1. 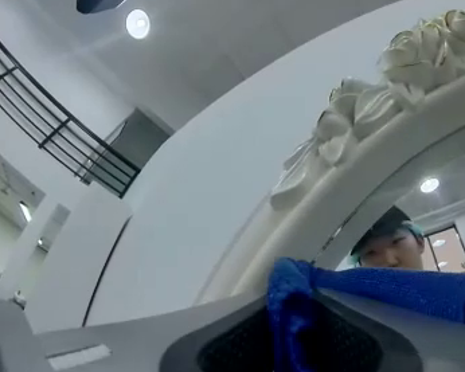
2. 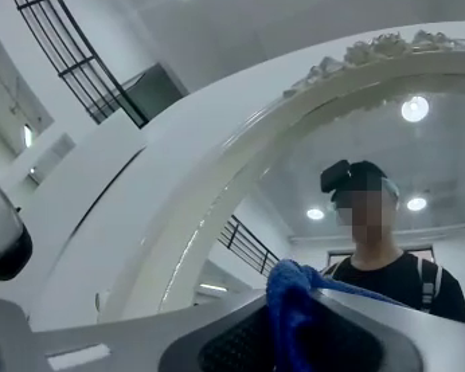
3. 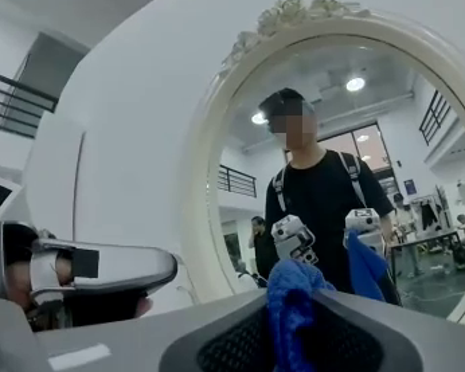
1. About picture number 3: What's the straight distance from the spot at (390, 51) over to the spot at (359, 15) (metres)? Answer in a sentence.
The segment joining the spot at (390, 51) and the spot at (359, 15) has a length of 0.083 m.
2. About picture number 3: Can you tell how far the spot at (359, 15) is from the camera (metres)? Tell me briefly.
The depth of the spot at (359, 15) is 0.235 m.
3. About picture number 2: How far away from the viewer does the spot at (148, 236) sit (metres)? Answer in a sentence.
The camera is separated from the spot at (148, 236) by 0.220 m.
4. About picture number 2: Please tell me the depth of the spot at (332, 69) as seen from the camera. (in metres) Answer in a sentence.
From where the picture was taken, the spot at (332, 69) is about 0.260 m away.
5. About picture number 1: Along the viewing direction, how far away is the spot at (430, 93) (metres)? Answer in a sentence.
The distance between the lens and the spot at (430, 93) is 0.077 m.
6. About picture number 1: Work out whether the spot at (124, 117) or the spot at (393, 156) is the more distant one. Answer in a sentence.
Of the spot at (124, 117) and the spot at (393, 156), the more remote from the camera is the spot at (124, 117).
